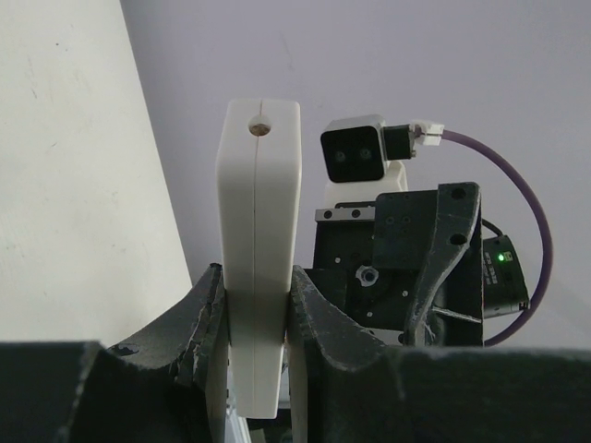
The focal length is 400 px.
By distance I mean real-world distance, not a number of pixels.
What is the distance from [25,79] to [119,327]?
1.197ft

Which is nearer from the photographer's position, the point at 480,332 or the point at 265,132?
the point at 265,132

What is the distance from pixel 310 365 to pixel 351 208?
21.3 centimetres

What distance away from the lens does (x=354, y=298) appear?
0.855 ft

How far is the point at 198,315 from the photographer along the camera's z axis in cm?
9.3

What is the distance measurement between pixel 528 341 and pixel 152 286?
75.1 centimetres

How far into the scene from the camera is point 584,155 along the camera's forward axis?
0.73m

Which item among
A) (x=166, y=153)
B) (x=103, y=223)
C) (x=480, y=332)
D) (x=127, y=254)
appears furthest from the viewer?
(x=166, y=153)

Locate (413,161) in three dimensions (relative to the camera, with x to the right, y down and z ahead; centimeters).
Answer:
(21.8, -11.1, 76.7)

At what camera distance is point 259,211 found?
9.5 centimetres

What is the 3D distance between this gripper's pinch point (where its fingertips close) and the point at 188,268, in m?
0.77

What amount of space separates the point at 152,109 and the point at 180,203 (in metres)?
0.20

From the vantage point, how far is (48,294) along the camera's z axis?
465mm

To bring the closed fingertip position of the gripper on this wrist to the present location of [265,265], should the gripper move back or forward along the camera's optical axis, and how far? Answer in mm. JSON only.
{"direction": "back", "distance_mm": 42}

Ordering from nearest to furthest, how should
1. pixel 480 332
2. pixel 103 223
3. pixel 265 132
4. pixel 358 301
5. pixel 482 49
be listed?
pixel 265 132
pixel 480 332
pixel 358 301
pixel 103 223
pixel 482 49

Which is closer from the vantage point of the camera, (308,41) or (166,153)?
(308,41)

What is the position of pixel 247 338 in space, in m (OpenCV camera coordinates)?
(-0.016, 0.037, 0.127)

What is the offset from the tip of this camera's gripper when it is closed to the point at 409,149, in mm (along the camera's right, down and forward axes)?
(91, -69, 134)

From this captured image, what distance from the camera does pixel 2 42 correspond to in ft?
1.47

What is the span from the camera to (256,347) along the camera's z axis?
0.427ft

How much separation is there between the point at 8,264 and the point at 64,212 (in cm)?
11.1

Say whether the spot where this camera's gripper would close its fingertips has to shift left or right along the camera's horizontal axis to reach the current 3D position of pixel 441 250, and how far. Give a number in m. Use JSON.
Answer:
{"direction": "right", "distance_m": 0.086}

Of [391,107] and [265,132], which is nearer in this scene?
[265,132]

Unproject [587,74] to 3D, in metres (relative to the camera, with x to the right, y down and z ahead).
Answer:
(0.483, -0.244, 0.698)

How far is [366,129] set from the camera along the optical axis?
0.28m

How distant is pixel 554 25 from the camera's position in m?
0.68

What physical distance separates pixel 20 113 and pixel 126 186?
0.22 m
